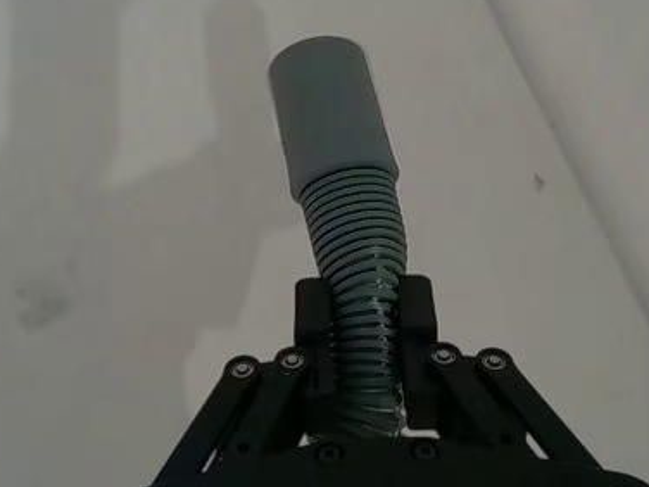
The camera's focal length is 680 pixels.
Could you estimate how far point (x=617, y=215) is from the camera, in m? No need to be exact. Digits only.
0.38

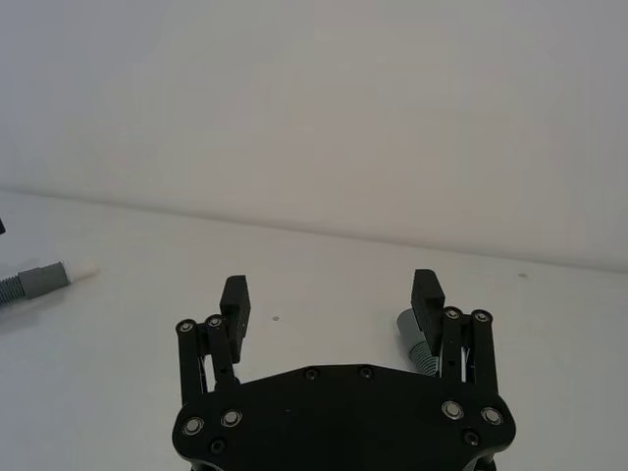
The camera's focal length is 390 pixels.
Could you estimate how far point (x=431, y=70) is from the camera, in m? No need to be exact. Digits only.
0.37

